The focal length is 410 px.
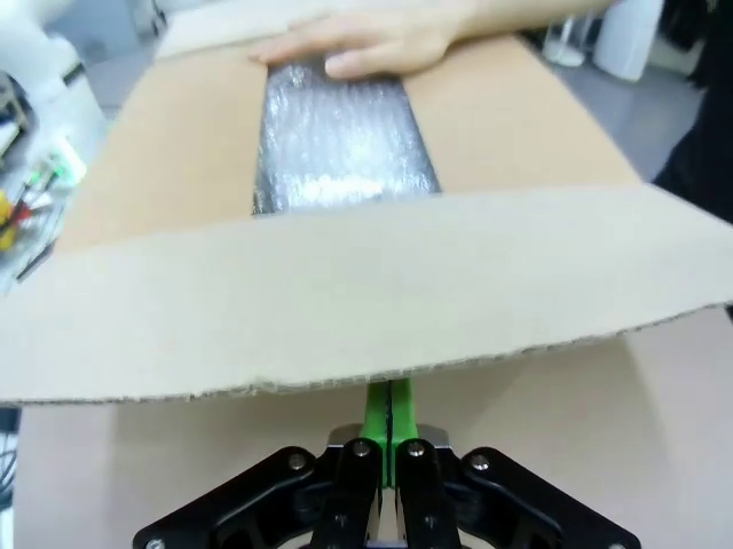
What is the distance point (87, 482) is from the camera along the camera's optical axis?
0.208 meters

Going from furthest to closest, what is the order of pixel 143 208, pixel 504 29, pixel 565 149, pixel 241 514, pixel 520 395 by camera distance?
1. pixel 504 29
2. pixel 520 395
3. pixel 565 149
4. pixel 143 208
5. pixel 241 514

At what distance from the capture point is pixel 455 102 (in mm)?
245

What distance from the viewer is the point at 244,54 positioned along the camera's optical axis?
307mm

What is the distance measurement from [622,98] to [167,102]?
9.796 feet

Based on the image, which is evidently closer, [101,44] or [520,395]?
[520,395]

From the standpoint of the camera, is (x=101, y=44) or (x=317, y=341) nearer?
(x=317, y=341)

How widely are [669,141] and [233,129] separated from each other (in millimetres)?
2771

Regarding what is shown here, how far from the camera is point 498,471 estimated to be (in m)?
0.094

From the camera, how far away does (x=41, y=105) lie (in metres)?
0.483

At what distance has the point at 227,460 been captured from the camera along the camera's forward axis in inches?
8.80

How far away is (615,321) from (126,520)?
0.273 meters

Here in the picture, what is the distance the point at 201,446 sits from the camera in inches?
8.98

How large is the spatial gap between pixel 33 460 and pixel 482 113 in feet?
1.293

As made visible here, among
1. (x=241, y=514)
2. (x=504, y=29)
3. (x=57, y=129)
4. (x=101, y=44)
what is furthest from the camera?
(x=101, y=44)

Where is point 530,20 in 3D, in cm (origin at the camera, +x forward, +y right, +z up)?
(30.7, 15.1, 24.6)

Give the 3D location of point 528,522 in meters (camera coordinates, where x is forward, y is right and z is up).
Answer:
(0.081, 0.037, -0.055)

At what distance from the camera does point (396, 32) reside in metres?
0.261

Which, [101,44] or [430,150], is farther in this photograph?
[101,44]

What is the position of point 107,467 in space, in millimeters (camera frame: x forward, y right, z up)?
(215, -171, -119)

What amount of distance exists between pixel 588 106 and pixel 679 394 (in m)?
2.510

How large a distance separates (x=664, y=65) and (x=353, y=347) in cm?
443.0

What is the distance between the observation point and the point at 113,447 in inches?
8.82
